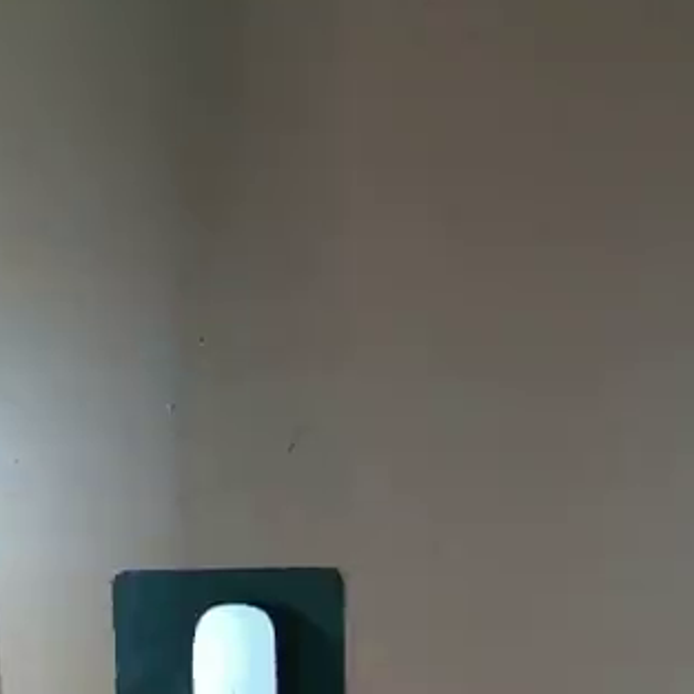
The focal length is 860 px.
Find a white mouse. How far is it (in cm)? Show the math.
Pixel: (233, 650)
Opposite edges: (194, 682), (276, 682)
Apparent size = 276 - 194 = 82 px
Physical size ≈ 5.6 cm
Distance = focal length × physical size / apparent size = 860 × 5.6 / 82 = 58.7 cm
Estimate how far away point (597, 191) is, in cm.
59.1
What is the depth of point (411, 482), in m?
0.603
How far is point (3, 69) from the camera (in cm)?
58.0
